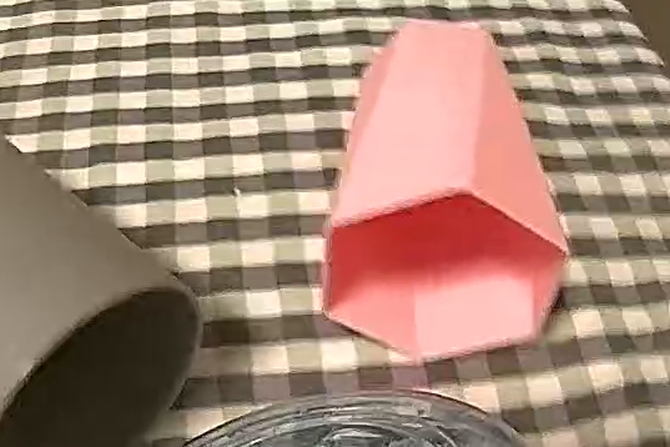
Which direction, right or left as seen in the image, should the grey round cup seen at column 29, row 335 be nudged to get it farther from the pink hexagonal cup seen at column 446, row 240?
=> left
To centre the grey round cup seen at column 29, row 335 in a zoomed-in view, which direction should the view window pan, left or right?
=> left
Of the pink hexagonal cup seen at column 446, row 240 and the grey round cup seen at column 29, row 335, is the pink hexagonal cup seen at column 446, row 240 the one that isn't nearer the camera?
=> yes
